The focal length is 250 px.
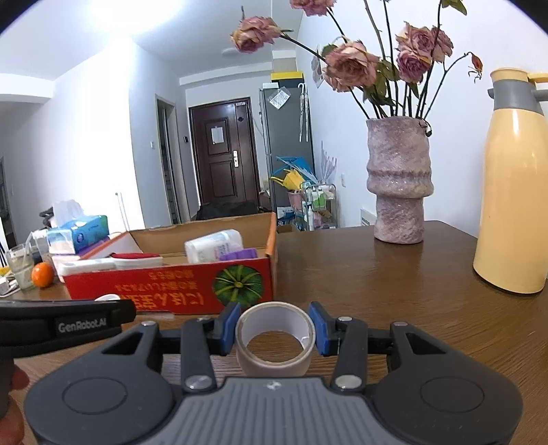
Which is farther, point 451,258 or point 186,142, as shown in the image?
point 186,142

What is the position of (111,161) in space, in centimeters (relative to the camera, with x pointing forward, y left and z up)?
(231.9, 184.3, 96.2)

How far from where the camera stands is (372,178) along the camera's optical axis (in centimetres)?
45.6

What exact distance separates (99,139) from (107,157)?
0.266 meters

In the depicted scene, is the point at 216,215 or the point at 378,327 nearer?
the point at 378,327

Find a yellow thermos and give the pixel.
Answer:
(514, 192)

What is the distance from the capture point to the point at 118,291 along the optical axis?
0.292 m

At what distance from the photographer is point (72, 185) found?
2352mm

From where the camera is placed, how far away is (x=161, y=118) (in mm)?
3216

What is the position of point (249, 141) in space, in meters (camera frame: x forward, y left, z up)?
(4.386, 0.479, 1.937)

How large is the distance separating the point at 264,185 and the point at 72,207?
422.1cm

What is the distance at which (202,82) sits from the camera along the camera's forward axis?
3856 millimetres

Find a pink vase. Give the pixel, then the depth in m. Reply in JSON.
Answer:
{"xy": [399, 181], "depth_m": 0.405}

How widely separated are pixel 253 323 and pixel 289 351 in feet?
0.387

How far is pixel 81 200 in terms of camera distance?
2.423 meters

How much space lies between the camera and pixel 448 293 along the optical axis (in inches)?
10.92

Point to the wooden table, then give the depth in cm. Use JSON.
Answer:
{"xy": [394, 291], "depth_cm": 30.7}

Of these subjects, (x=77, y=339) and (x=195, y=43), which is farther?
(x=195, y=43)

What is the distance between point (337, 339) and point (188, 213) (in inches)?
164.42

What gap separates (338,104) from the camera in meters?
1.557
